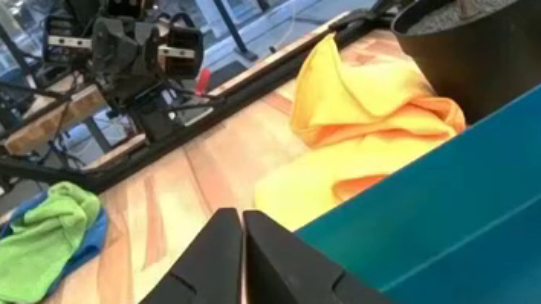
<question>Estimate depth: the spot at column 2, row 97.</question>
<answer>191.9 cm</answer>
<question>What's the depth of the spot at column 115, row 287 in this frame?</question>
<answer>48.0 cm</answer>
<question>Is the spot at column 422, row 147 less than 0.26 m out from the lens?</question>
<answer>no</answer>
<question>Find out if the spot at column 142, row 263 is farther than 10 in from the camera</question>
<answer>yes</answer>
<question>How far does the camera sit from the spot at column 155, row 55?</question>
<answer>57.3 cm</answer>
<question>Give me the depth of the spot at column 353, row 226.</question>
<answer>31.8 cm</answer>
